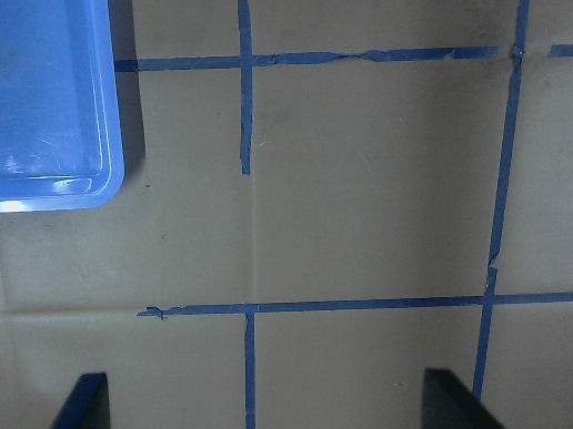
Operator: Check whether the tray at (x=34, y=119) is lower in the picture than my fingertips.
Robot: Nope.
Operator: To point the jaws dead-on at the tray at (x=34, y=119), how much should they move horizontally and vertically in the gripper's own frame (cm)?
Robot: 18.3 left; 9.3 up
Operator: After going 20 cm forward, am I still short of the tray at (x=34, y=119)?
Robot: Yep.
